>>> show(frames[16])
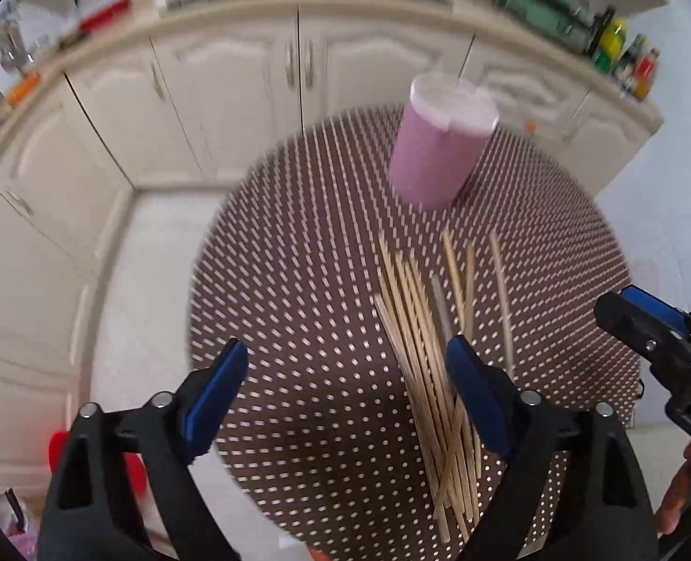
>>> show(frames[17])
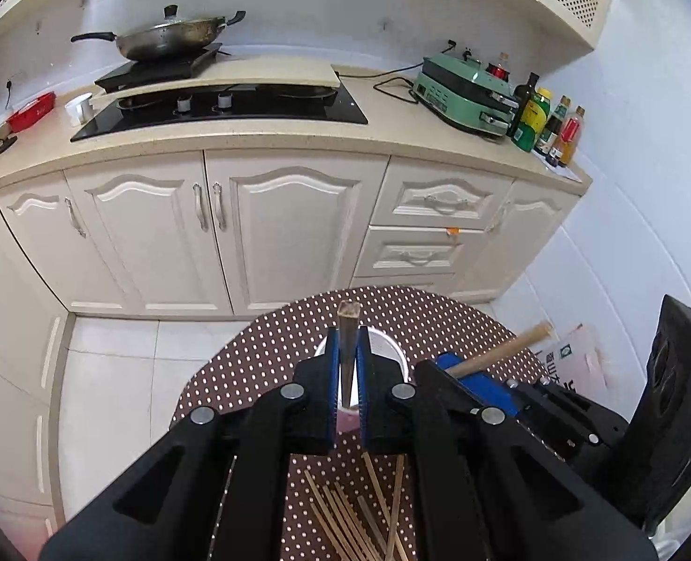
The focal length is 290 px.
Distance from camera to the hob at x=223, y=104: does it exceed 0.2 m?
yep

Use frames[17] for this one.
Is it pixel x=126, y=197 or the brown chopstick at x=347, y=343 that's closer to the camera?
the brown chopstick at x=347, y=343

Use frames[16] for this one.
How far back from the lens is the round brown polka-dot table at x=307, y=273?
0.246 m

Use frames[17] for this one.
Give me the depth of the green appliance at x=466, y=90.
0.601 m

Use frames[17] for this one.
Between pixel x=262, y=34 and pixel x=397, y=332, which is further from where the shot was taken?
pixel x=262, y=34

